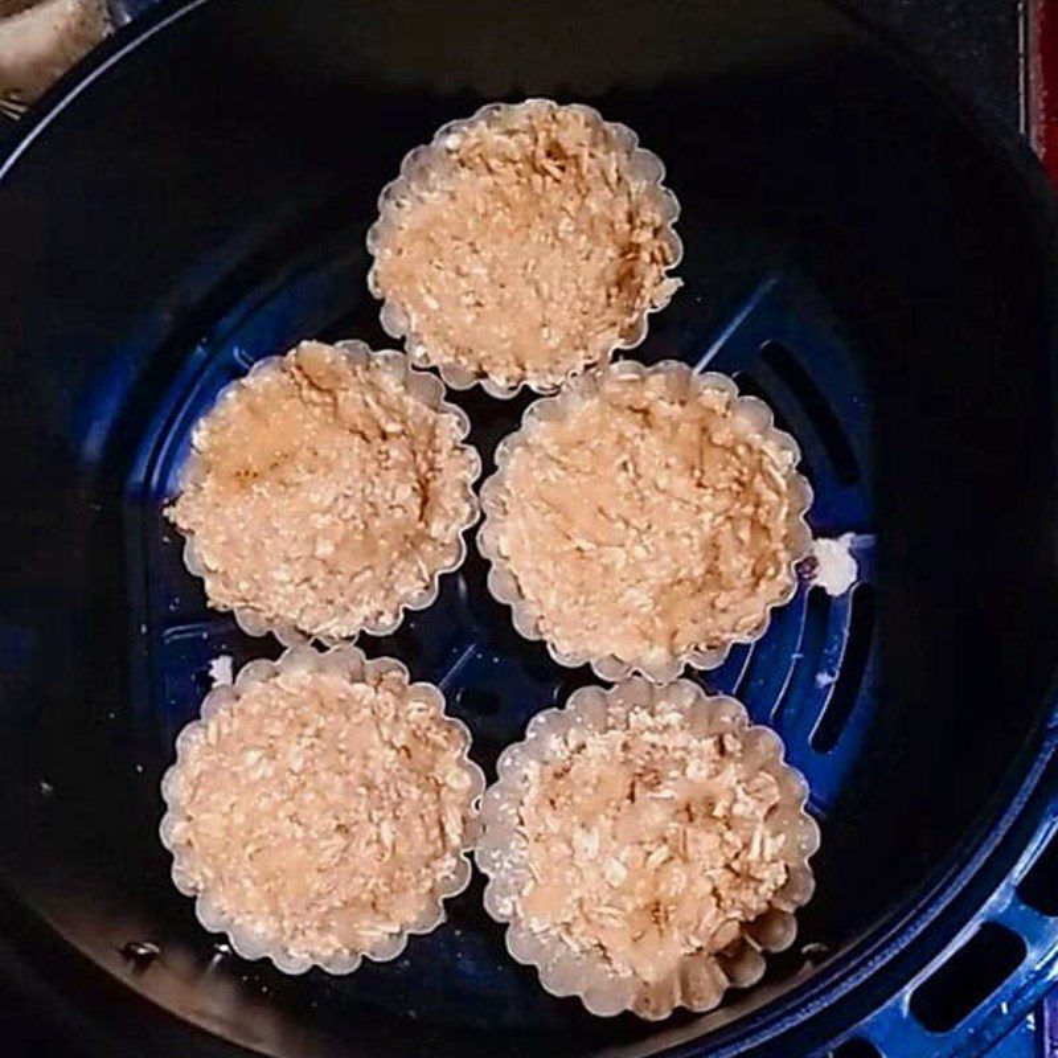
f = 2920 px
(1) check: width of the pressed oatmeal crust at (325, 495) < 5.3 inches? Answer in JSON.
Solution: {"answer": true}
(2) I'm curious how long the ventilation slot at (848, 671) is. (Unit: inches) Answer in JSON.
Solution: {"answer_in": 1.5}
